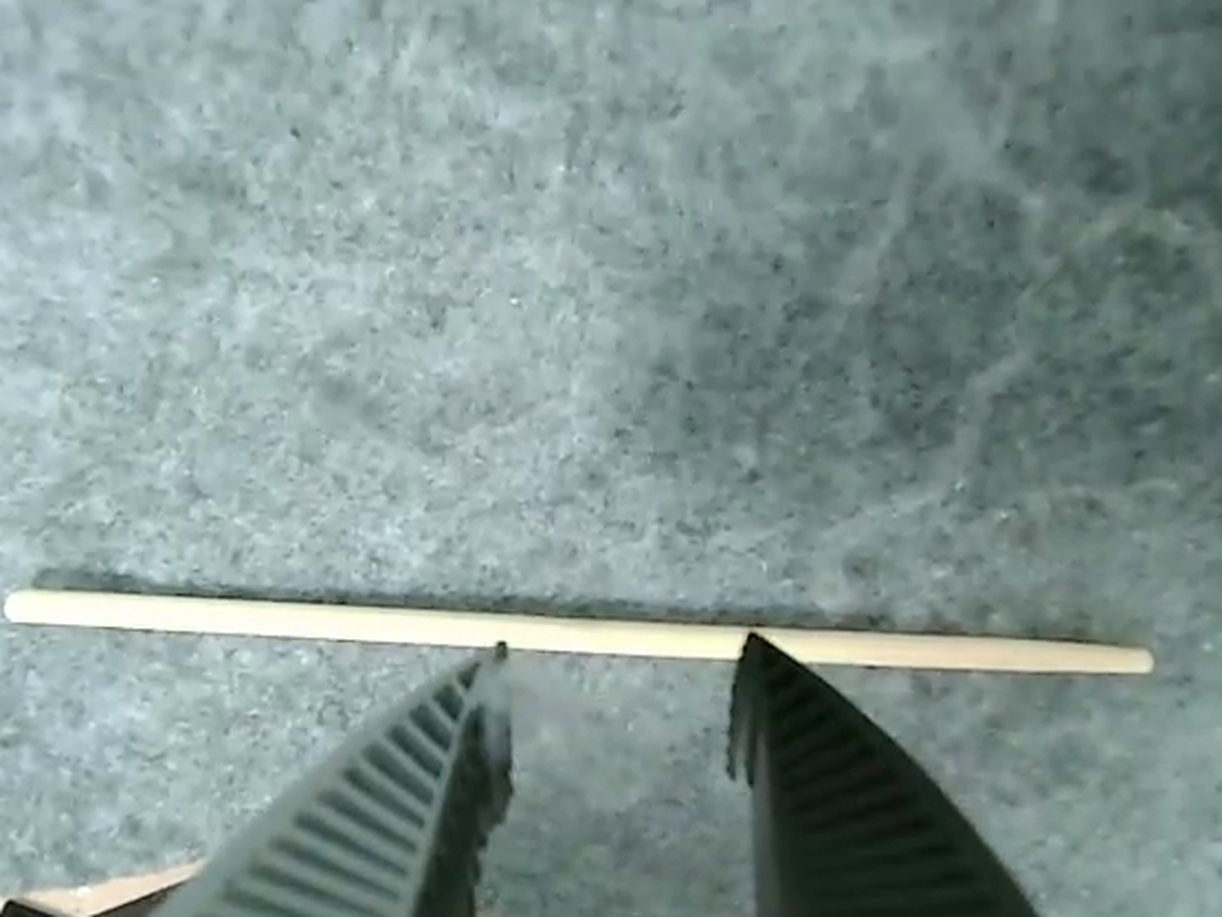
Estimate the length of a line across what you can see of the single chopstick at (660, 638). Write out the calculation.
True size ≈ 20.0 cm
Endpoints: (5, 605), (1153, 664)
Size in pixels = √((1153 − 5)² + (664 − 605)²) = 1150 px
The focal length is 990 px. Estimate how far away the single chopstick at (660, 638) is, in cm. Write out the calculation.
Distance from the camera = focal length × true size ÷ size in pixels = 990 × 20.0 ÷ 1150 = 17.2 cm
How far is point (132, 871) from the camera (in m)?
0.206
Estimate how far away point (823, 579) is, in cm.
16.9
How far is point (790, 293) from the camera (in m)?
0.144
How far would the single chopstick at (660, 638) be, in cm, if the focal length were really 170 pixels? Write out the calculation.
Distance from the camera = focal length × true size ÷ size in pixels = 170 × 20.0 ÷ 1150 = 3.0 cm
